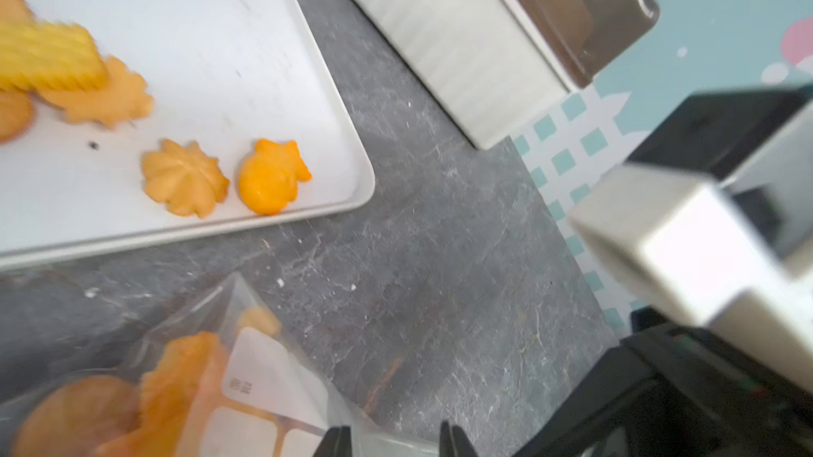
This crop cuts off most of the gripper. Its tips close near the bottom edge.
need to line up on the white tray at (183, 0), how much each way
In m, please. Round it. Reply in plain English.
The planar move that aligns the end effector with the white tray is 0.14 metres to the left and 0.11 metres up.

need to line up on the flower-shaped cookie at (186, 180), how much each way
In m, please. Round it. Reply in plain English.
The planar move that aligns the end effector with the flower-shaped cookie at (186, 180) is 0.11 metres to the left and 0.03 metres up.

Estimate the distance from the camera to the flower-shaped cookie at (186, 180). In m, please. Round it. Reply in plain English.
Along the camera's viewing axis, the flower-shaped cookie at (186, 180) is 0.19 metres out.

